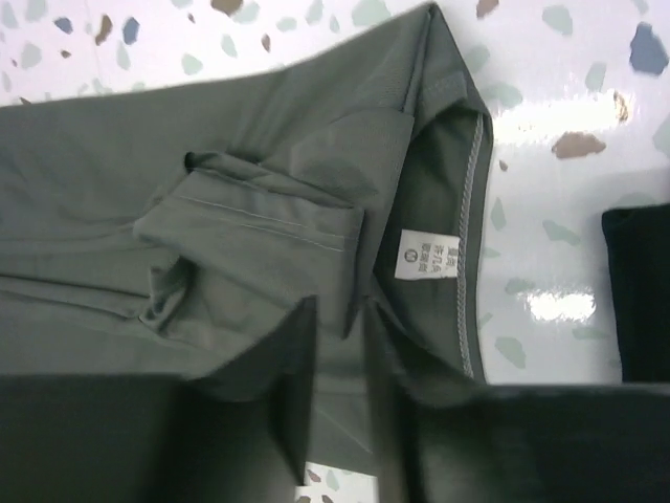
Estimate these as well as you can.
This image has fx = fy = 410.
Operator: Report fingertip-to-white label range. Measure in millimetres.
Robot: 81 mm.
